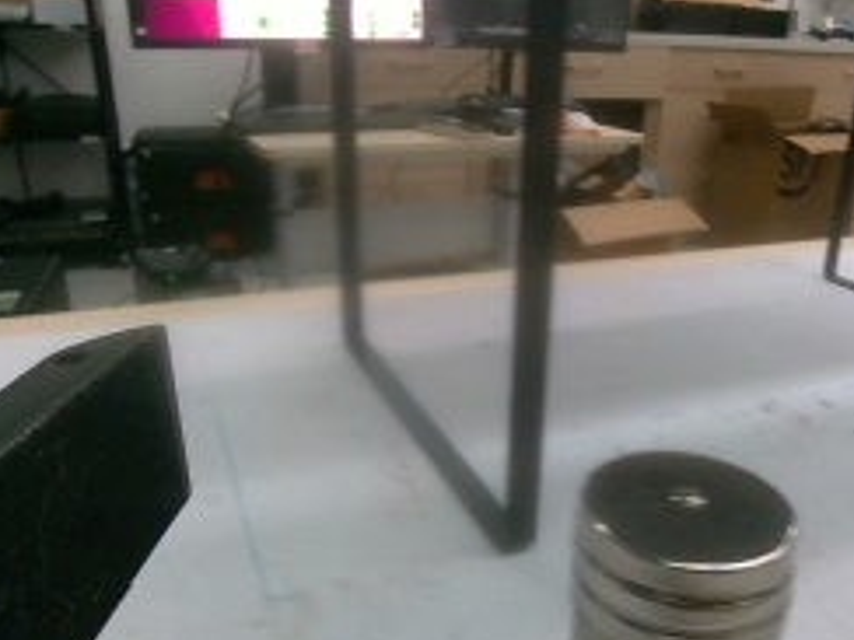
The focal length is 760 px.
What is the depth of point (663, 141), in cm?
286.2
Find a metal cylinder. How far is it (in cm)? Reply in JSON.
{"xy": [677, 606], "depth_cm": 12.9}
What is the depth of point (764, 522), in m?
0.14
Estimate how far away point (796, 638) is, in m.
0.22
